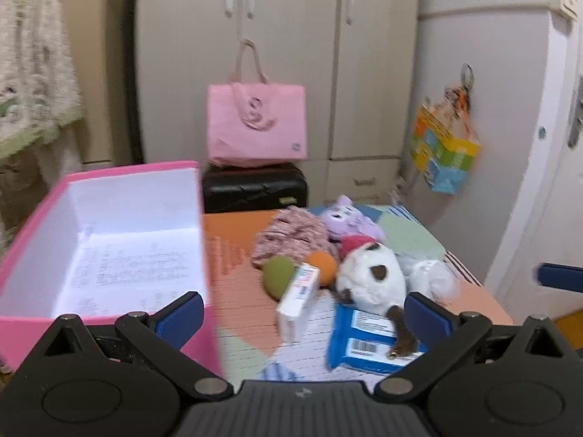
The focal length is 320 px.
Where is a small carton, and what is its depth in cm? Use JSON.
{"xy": [294, 306], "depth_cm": 29.4}
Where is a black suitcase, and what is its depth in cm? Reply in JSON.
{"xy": [280, 185], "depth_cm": 99.4}
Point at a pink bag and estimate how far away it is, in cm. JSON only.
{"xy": [256, 122], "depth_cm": 97.5}
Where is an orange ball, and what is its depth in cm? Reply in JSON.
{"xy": [322, 260], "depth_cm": 36.6}
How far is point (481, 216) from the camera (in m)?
0.886
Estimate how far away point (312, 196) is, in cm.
131.5
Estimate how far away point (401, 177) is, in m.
1.368
